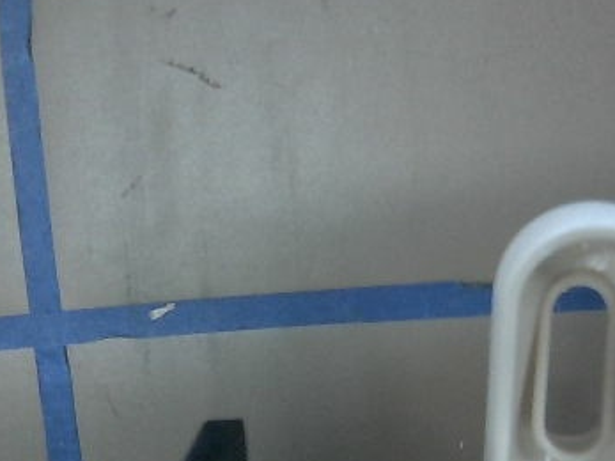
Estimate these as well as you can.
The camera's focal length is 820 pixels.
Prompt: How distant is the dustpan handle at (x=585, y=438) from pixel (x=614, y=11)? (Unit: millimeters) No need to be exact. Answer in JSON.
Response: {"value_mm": 113}

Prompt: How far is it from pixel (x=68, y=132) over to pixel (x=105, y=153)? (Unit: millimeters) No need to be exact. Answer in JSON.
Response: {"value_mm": 13}

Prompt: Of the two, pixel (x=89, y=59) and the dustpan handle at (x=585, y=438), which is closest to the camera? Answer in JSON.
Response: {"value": "dustpan handle at (x=585, y=438)"}

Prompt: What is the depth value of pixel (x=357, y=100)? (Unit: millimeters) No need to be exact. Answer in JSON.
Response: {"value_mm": 226}

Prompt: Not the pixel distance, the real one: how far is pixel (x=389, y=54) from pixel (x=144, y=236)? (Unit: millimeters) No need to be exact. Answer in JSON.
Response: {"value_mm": 86}

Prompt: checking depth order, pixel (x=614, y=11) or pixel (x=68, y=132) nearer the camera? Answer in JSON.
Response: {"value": "pixel (x=614, y=11)"}

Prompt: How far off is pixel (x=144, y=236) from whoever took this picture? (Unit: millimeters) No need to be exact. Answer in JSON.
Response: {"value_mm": 239}

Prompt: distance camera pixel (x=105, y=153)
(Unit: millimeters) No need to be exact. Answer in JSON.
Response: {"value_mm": 242}

